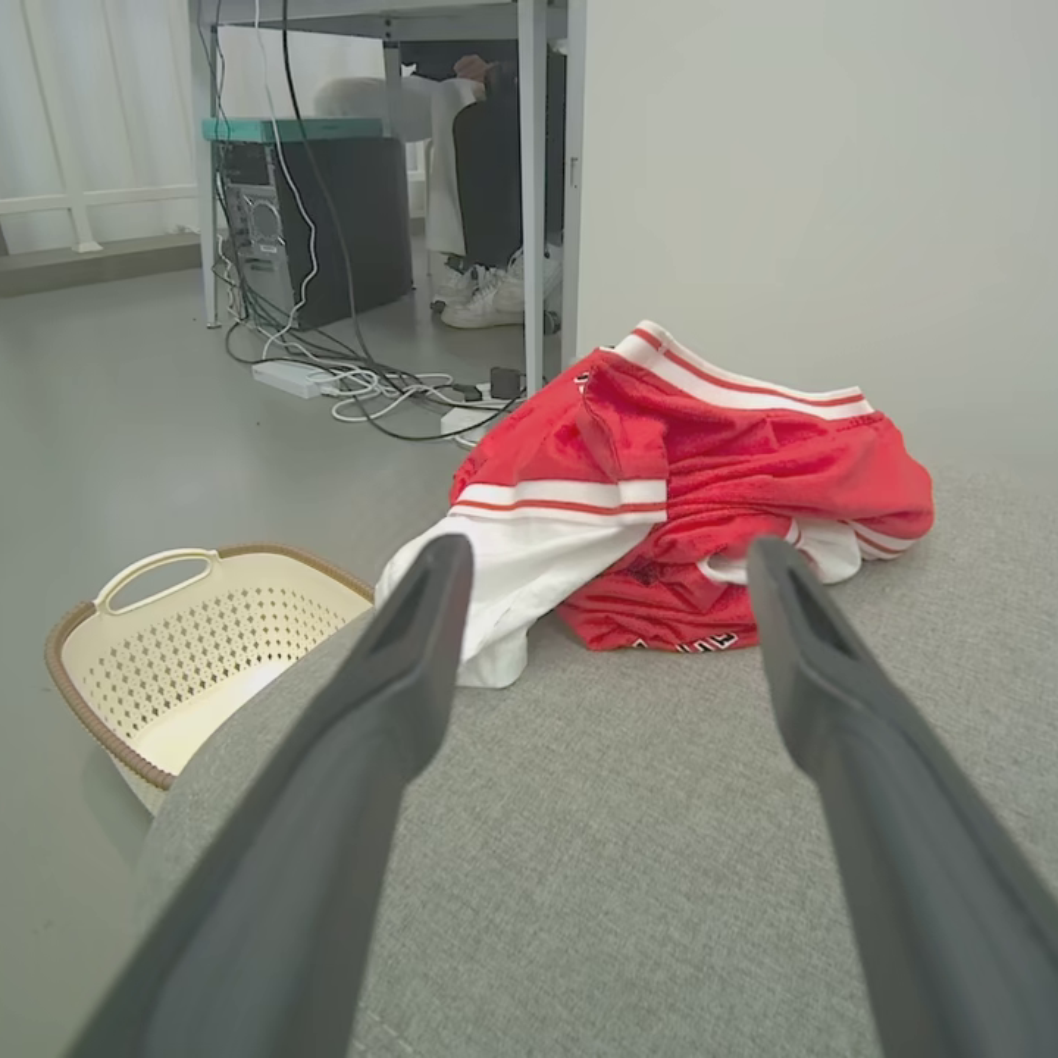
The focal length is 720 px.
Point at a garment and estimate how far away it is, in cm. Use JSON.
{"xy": [663, 460], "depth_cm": 27.9}
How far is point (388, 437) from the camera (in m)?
1.692
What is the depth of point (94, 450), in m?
1.484
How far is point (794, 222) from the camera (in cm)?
82.2
